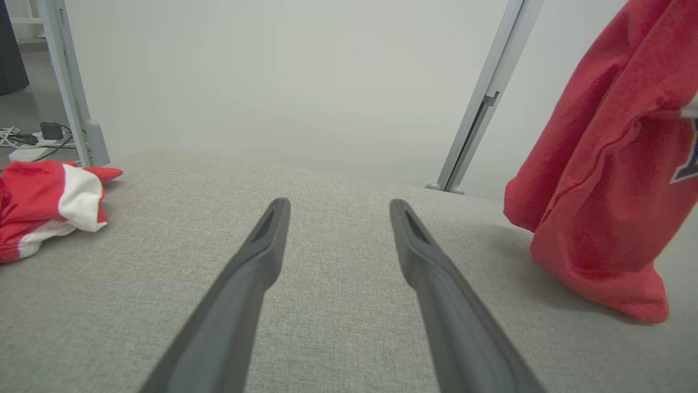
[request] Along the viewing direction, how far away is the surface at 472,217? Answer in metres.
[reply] The depth is 0.370 m.
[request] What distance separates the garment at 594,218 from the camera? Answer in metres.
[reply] Close to 0.217 m.
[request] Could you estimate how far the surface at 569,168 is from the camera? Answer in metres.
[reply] Estimated at 0.207 m.
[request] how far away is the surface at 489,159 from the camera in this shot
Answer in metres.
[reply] I'd say 0.713 m.
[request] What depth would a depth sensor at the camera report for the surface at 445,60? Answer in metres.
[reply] Roughly 0.600 m from the viewpoint.
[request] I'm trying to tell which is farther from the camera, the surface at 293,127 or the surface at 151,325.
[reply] the surface at 293,127
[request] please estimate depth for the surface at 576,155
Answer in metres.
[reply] 0.202 m from the camera.
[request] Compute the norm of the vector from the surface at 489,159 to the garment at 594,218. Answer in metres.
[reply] 0.535 m or so.
